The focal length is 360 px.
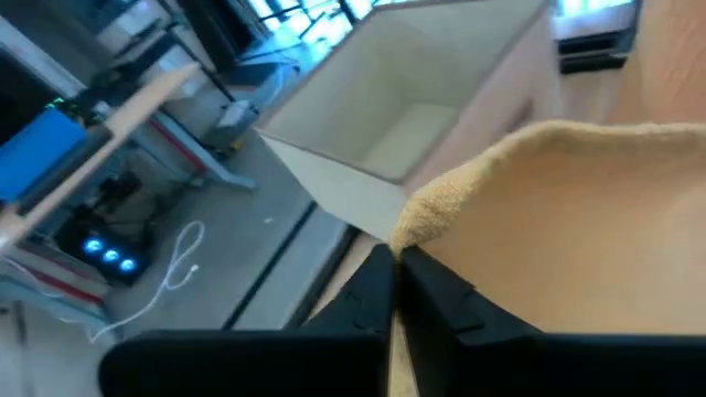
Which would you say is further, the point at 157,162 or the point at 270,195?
the point at 157,162

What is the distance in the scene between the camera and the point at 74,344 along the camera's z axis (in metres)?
2.312

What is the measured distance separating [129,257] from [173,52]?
168.1cm

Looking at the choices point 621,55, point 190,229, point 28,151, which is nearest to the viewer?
point 621,55

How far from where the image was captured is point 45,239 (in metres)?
2.258

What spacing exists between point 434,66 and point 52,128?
229.4cm

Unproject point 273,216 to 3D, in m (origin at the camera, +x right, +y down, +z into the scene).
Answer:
(-0.503, 0.090, 2.167)

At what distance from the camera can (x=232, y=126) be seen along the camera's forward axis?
121.65 inches

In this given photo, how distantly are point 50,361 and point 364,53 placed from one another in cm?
297.1

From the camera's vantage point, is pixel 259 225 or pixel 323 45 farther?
pixel 323 45

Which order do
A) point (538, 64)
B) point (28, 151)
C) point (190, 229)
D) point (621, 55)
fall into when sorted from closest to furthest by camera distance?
point (538, 64)
point (621, 55)
point (28, 151)
point (190, 229)

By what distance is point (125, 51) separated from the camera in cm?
283.3

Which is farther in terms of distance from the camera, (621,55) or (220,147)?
(220,147)

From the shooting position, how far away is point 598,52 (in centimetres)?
55.3

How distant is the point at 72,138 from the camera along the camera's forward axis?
6.658 feet

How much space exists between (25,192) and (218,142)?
135.0 cm

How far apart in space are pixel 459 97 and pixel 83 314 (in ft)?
8.312

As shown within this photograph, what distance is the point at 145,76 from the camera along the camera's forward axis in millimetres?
2787

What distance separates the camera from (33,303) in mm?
1956

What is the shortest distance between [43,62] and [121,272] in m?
1.621

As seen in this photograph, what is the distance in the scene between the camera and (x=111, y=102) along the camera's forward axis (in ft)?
8.484

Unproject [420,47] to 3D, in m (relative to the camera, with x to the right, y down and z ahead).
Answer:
(0.104, -0.247, 0.572)

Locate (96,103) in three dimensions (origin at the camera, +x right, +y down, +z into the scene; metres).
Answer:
(-1.840, -0.700, 2.505)
